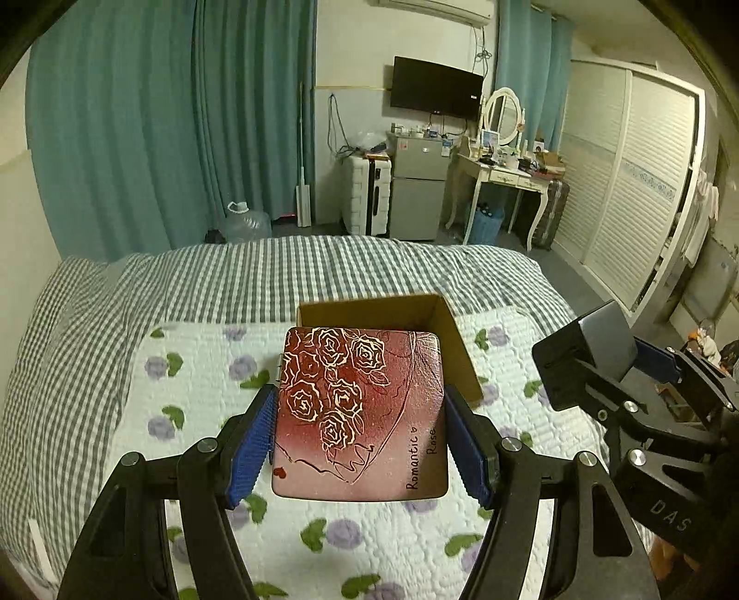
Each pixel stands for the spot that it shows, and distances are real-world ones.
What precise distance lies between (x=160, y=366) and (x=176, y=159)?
67.73 inches

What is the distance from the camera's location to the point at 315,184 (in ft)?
6.958

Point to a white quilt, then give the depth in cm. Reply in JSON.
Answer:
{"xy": [208, 383], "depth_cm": 39.9}

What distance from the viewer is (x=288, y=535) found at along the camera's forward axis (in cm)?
25.7

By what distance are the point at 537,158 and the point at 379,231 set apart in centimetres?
157.2

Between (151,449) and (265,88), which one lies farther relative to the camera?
(265,88)

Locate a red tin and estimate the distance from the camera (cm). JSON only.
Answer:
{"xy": [360, 410], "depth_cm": 10.2}

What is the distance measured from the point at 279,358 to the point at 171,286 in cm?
31.6

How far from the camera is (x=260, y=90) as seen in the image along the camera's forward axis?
1521mm

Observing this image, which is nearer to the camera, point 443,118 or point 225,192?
point 443,118

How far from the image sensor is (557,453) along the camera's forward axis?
321 mm

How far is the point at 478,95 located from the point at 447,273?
2056 millimetres

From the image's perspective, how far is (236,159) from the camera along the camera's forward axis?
1871mm

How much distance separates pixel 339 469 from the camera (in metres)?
0.092

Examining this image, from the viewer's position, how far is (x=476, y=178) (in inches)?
69.39

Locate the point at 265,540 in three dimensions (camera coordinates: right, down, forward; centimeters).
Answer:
(-11.1, 27.0, 24.8)

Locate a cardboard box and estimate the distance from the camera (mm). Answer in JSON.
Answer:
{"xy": [455, 341], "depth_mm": 387}

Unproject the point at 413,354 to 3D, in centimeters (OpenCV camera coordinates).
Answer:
(2.2, 1.6, 11.3)

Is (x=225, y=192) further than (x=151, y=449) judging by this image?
Yes

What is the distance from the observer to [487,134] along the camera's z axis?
1774 mm
